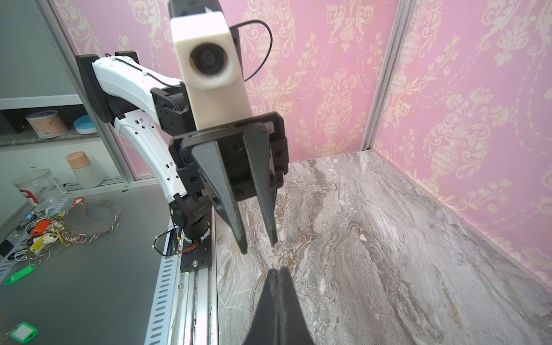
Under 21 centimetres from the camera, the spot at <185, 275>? no
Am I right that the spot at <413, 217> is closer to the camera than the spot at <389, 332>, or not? no
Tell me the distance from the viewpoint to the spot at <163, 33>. 56 centimetres
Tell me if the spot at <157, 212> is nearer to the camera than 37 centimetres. no
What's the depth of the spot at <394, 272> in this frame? 46 centimetres
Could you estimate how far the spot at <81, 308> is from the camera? 40 centimetres
